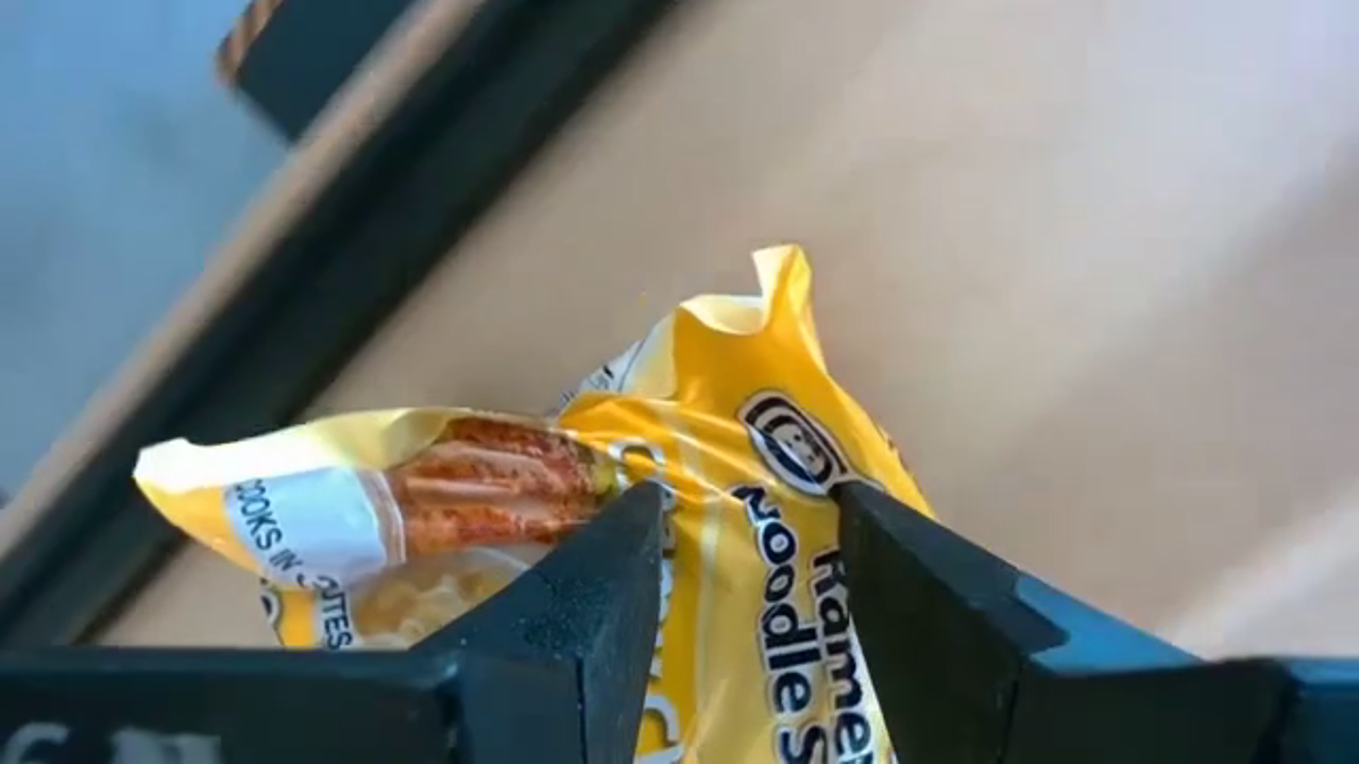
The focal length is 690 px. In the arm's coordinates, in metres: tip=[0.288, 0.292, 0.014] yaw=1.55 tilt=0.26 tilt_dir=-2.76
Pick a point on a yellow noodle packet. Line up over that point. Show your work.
Yellow noodle packet: at (712, 506)
Spot straight below the gripper: (749, 508)
Gap right in the picture ≈ -0.005 m
Gap up in the picture ≈ 0.004 m
Picture right, in the arm's axes = (cos(yaw), sin(yaw)) = (cos(1.55), sin(1.55)) = (0.021, 1.000)
Picture up, in the arm's axes = (-sin(yaw), cos(yaw)) = (-1.000, 0.021)
Move = gap right * picture right + gap up * picture up = -0.005 * (0.021, 1.000) + 0.004 * (-1.000, 0.021) = (-0.004, -0.005) m
Target = tip + move = (0.288, 0.292) + (-0.004, -0.005) = (0.284, 0.287) m
Distance to move = sqrt((-0.004)^2 + (-0.005)^2) = 0.006 m
Already lined up (within 0.02 m)? 0.006 < 0.02, so yes
